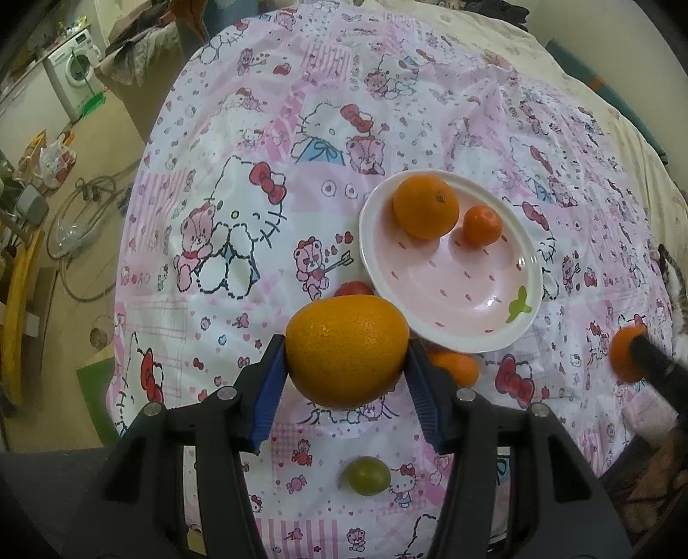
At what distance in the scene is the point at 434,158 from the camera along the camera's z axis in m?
0.28

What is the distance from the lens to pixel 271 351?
0.10 meters

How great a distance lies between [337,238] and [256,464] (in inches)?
7.73

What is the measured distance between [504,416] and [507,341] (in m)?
0.15

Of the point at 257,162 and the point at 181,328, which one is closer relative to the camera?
the point at 181,328

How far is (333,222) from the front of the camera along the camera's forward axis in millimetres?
234

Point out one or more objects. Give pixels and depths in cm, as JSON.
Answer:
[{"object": "cloth", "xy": [241, 142], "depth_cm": 23.5}]

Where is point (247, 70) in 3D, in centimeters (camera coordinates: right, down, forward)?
(-14.8, -30.8, 28.9)

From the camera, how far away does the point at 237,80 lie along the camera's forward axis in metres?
0.28

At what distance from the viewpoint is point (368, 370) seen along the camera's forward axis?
97 mm

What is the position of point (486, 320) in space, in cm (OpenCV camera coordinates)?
(13.0, 4.1, 21.8)

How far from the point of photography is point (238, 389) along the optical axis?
77 mm

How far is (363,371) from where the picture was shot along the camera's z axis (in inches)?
3.83

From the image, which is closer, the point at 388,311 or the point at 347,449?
the point at 388,311

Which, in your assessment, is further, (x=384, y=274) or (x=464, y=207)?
(x=464, y=207)

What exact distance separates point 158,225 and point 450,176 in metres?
0.32

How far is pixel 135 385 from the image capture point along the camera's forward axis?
173 mm

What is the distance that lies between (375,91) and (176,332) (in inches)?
16.41
